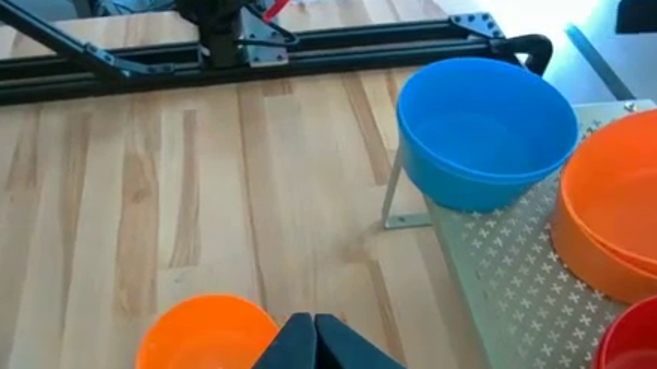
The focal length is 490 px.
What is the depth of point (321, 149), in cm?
58.3
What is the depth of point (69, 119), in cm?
62.4
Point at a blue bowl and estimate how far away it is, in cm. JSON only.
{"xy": [486, 119], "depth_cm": 37.7}
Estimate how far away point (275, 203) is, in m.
0.54
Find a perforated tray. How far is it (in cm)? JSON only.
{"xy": [543, 317], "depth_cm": 30.5}
